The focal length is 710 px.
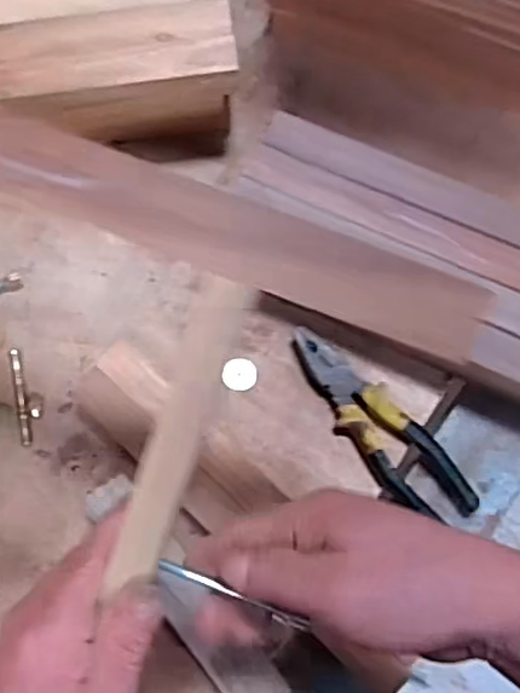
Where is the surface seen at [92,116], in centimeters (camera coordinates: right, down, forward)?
(-12.8, -17.0, 54.2)

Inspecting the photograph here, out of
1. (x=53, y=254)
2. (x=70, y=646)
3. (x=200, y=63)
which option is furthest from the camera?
(x=53, y=254)

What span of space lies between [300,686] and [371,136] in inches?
19.45

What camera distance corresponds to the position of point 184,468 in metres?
0.30

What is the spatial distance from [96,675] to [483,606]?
0.16 metres

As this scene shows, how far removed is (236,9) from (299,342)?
31.0cm

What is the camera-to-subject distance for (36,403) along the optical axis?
0.56 meters

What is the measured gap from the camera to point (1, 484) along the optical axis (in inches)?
21.50

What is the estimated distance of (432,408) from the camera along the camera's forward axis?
573 mm

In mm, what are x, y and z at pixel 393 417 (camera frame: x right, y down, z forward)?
(102, 58, 554)

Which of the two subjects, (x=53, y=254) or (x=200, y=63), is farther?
(x=53, y=254)

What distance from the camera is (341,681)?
20.98 inches

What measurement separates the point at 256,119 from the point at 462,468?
1.123 ft

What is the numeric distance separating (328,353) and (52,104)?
0.28 metres

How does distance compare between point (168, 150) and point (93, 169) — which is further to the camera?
point (168, 150)

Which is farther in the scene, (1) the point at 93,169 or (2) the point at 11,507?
(2) the point at 11,507

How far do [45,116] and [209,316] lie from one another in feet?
0.64

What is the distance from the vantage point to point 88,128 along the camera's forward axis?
54.8cm

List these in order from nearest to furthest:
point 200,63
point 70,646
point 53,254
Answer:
point 70,646 < point 200,63 < point 53,254

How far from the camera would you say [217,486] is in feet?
1.70

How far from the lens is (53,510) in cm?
54.7

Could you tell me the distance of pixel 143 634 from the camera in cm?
30.3

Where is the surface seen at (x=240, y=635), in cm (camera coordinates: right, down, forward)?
(-1.1, 14.6, 34.2)
